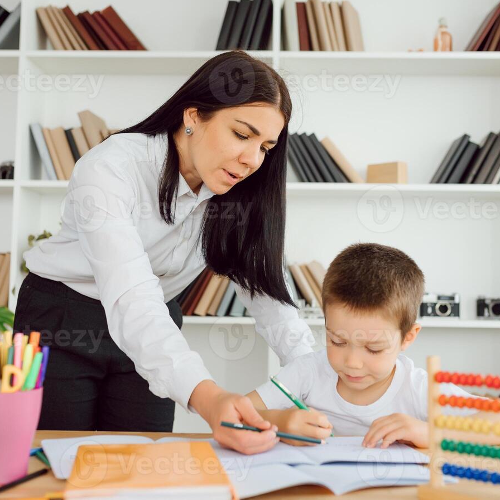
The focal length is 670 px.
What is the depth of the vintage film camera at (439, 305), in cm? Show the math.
Endpoints: (420, 305), (460, 305)
True span ≈ 17.5 cm
Span in the image = 460 - 420 = 40 px
Depth = focal length * true span / span in the image = 670 * 17.5 / 40 = 293.1 cm
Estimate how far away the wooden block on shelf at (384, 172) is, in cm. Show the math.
Endpoints: (366, 172), (407, 172)
True span ≈ 17.7 cm
Span in the image = 407 - 366 = 41 px
Depth = focal length * true span / span in the image = 670 * 17.7 / 41 = 289.2 cm
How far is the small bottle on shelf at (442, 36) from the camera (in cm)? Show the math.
Endpoints: (442, 18), (442, 51)
True span ≈ 15.1 cm
Span in the image = 51 - 18 = 33 px
Depth = focal length * true span / span in the image = 670 * 15.1 / 33 = 306.6 cm
